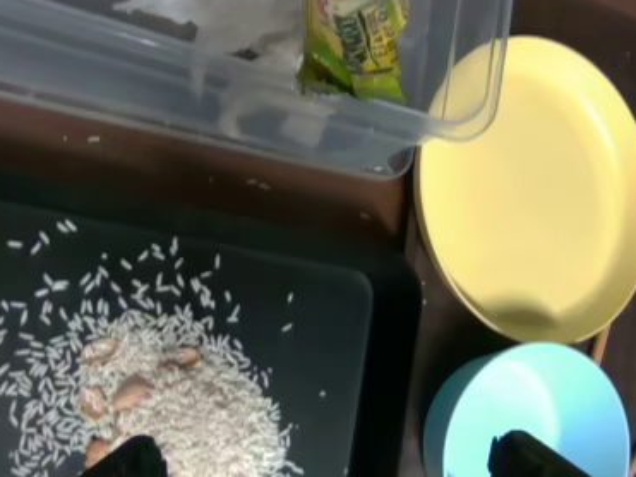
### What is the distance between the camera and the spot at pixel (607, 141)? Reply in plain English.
Relative to the camera, the spot at pixel (607, 141) sits at a depth of 37.7 cm.

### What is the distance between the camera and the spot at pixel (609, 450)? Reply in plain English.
Relative to the camera, the spot at pixel (609, 450) sits at a depth of 31.5 cm.

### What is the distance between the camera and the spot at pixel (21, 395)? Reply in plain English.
Relative to the camera, the spot at pixel (21, 395) sits at a depth of 26.0 cm.

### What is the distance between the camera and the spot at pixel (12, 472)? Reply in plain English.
Relative to the camera, the spot at pixel (12, 472) sits at a depth of 25.5 cm.

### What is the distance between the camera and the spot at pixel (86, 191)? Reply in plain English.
Relative to the camera, the spot at pixel (86, 191) sits at a depth of 25.9 cm.

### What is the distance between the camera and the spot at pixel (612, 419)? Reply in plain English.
Relative to the camera, the spot at pixel (612, 419) sits at a depth of 31.5 cm.

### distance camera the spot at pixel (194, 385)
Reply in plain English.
Along the camera's viewing axis, the spot at pixel (194, 385) is 27.7 cm out.

